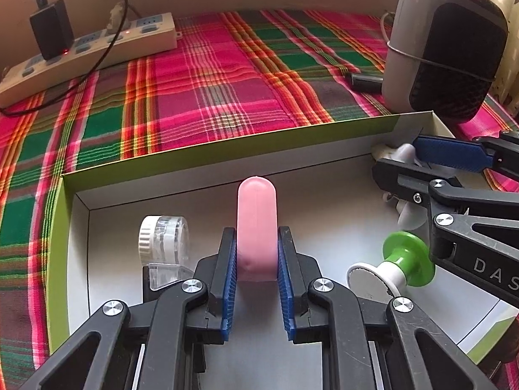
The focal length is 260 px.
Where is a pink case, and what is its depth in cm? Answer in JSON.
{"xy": [256, 197], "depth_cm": 11.6}
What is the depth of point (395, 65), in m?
0.171
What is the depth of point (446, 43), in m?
0.136
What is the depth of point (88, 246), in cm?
11.9
